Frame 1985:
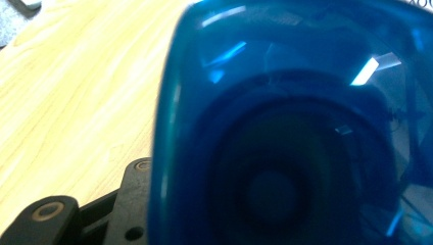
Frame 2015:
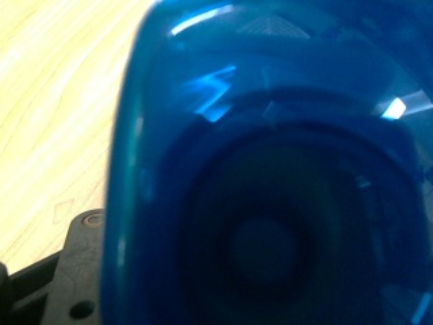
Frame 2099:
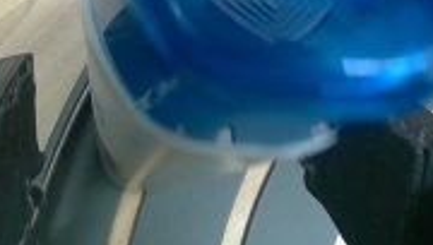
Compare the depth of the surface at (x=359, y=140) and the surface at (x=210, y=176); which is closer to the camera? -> The surface at (x=359, y=140)
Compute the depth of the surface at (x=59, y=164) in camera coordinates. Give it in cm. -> Roughly 18.9 centimetres
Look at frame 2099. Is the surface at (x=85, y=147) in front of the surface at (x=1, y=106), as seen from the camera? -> No
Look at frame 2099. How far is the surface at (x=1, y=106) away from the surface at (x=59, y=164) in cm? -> Roughly 11.1 centimetres
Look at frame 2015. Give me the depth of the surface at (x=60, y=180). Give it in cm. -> Roughly 20.0 centimetres
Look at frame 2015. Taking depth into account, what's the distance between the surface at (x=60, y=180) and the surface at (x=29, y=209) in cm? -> Roughly 2.9 centimetres
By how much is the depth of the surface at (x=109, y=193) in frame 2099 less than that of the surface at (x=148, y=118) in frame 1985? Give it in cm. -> 3.6 centimetres
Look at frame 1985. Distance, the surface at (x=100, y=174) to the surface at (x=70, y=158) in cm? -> Roughly 3.7 centimetres
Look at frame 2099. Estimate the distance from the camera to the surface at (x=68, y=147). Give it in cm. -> Roughly 19.1 centimetres
